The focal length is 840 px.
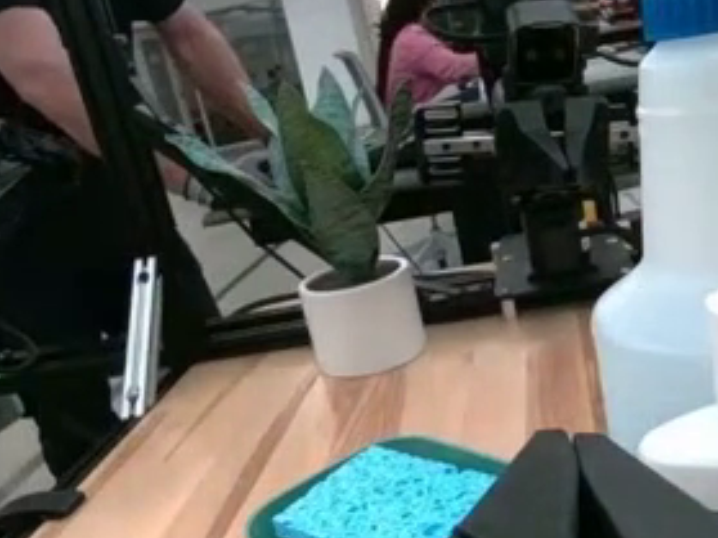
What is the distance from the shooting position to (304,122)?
2.062 ft

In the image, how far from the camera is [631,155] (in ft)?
1.896

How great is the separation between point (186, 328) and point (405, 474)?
49.2 centimetres

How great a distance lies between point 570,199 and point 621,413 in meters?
0.500

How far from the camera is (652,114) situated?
0.746ft

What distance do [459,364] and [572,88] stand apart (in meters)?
0.231

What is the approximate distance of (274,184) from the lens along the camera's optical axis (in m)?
0.688

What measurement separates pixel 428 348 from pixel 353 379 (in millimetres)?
71

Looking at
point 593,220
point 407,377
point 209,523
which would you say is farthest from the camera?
point 593,220

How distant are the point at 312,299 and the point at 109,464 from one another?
193mm

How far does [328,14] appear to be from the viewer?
19.061 ft

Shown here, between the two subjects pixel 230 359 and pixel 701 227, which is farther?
pixel 230 359

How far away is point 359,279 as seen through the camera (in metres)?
0.705

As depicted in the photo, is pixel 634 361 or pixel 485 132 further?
pixel 485 132

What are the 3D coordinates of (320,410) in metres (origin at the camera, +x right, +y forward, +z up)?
(-0.027, 0.640, -0.107)

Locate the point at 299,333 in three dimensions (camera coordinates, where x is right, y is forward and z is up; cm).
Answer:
(-5.2, 80.5, -6.1)

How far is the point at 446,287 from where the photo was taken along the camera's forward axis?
0.793 m

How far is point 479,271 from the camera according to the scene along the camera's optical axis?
843mm

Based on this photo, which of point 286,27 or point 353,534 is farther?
point 286,27

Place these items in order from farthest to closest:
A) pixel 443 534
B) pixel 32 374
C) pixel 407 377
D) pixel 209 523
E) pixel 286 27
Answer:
pixel 286 27 → pixel 32 374 → pixel 407 377 → pixel 209 523 → pixel 443 534

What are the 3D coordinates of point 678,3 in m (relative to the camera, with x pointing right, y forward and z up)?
(0.084, 0.213, 0.070)

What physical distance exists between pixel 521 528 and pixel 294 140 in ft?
1.890

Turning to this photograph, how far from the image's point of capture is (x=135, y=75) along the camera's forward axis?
0.789 meters
